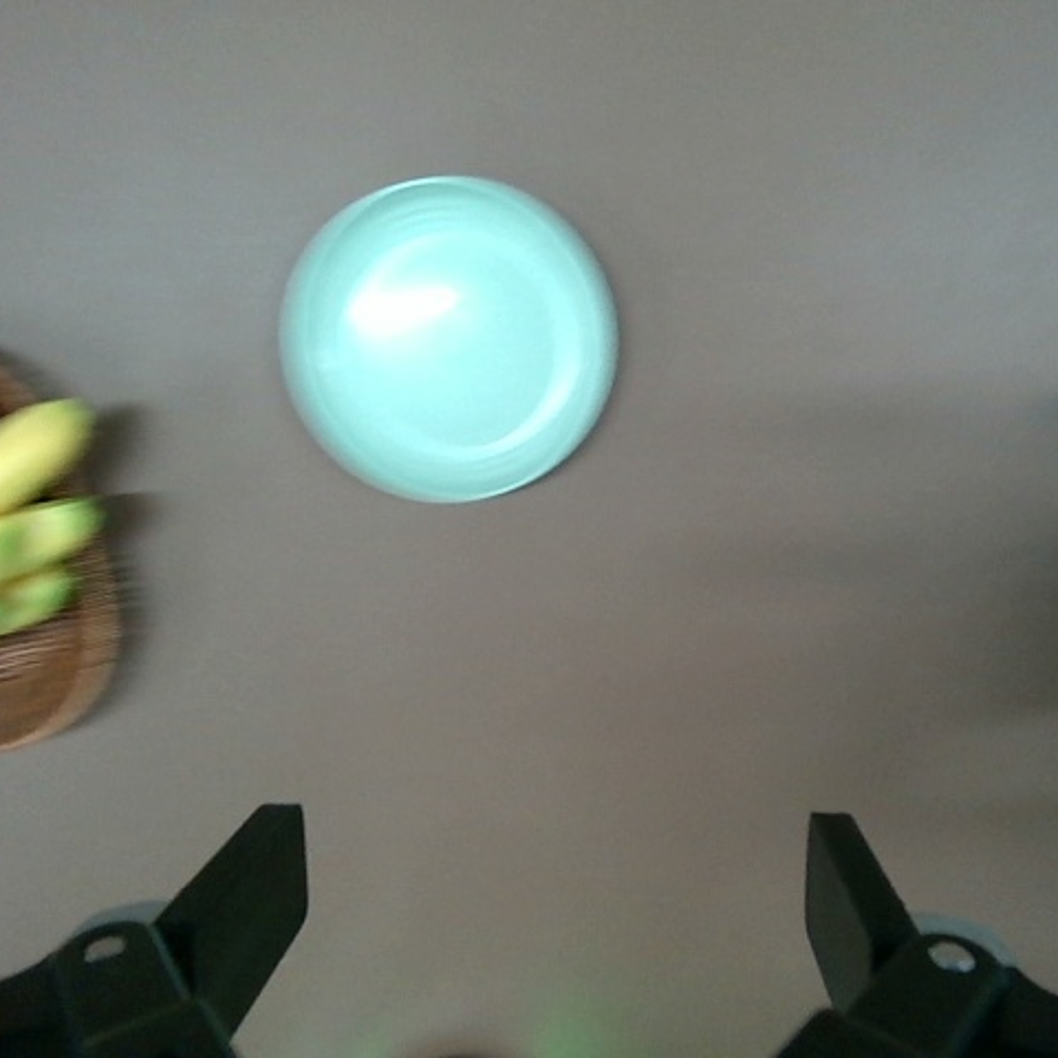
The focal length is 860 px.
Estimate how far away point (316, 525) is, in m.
0.582
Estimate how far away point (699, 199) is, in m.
0.545
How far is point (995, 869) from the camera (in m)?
0.674
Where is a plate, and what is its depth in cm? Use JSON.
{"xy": [450, 331], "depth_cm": 55.1}
